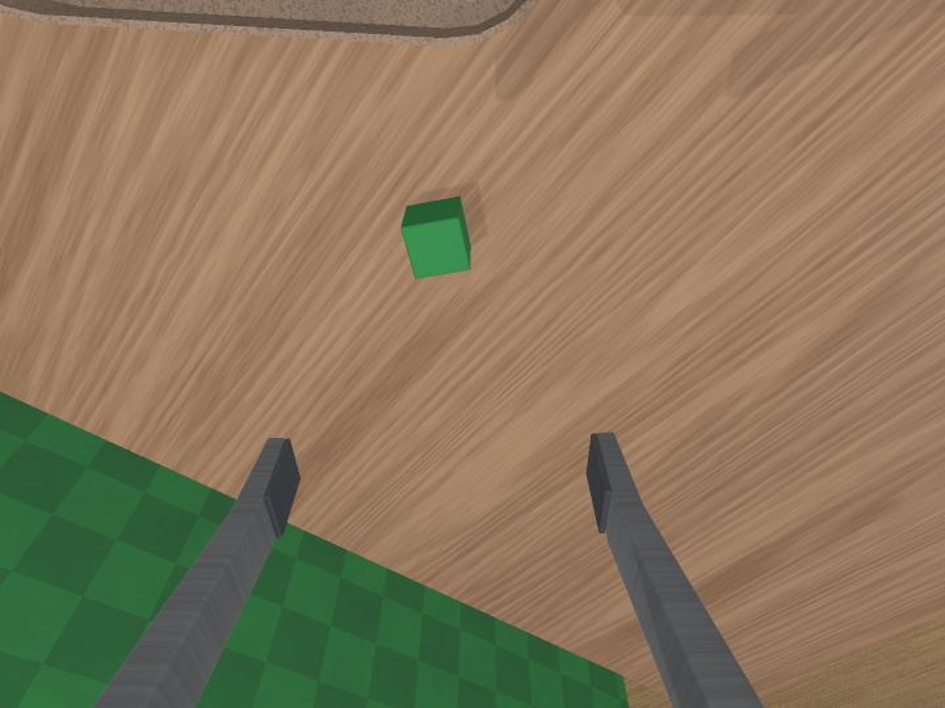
Input: How far forward must the end effector still travel before its fingertips draw level with the cube at column 436, row 237?
Output: ~0.156 m
Input: Suppose you drive the end effector forward by 0.13 m. Would you still come up short of the point at column 445, row 536?
Output: yep
Input: Along the approach vector, what's the offset from the TCP to the point at column 452, row 230?
Output: ~0.156 m
Input: Tell me the along-axis distance from the gripper's tips to the point at column 901, row 185.
Output: ~0.181 m
